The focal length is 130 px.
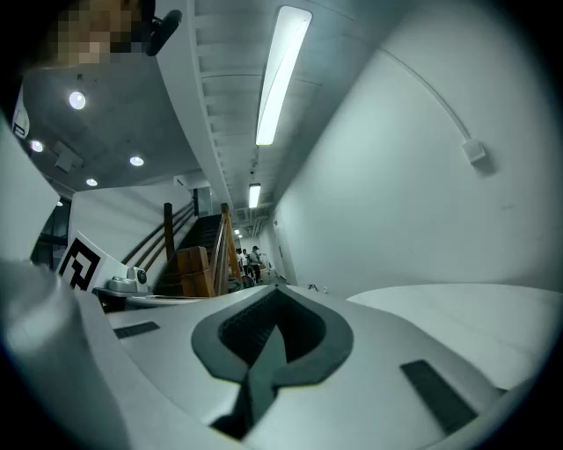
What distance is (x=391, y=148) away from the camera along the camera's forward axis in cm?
51.2

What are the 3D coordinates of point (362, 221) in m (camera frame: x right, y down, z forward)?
(0.569, -0.023, 0.845)

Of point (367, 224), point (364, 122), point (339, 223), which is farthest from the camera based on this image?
point (339, 223)

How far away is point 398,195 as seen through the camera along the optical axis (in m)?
0.555

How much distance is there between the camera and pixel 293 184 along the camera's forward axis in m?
1.724

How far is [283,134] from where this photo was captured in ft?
4.994

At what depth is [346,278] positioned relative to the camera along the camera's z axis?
1.115 meters

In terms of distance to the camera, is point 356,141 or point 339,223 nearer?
point 356,141

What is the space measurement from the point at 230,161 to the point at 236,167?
0.542ft

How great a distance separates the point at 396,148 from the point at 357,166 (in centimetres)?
28.7

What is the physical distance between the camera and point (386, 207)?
2.123 feet

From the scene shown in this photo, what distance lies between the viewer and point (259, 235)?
4.015 meters

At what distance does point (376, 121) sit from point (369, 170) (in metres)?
0.285

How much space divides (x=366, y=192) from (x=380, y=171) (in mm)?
169

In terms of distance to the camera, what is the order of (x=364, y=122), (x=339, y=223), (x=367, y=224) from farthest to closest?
(x=339, y=223) > (x=367, y=224) > (x=364, y=122)

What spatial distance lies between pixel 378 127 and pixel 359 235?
2.360 ft

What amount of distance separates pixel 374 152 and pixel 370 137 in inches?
3.53

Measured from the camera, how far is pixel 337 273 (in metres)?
1.231

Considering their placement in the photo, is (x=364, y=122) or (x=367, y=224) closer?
(x=364, y=122)

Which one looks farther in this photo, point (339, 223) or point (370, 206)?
point (339, 223)

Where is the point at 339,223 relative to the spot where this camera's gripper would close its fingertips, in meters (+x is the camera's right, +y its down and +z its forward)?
(0.505, -0.066, 0.989)

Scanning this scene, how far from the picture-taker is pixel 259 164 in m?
1.995

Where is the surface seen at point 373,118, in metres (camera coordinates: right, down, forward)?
(0.503, -0.586, 0.524)

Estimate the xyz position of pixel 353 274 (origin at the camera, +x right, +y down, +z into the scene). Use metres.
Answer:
(0.616, 0.425, 1.024)

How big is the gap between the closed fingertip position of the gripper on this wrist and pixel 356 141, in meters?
0.955
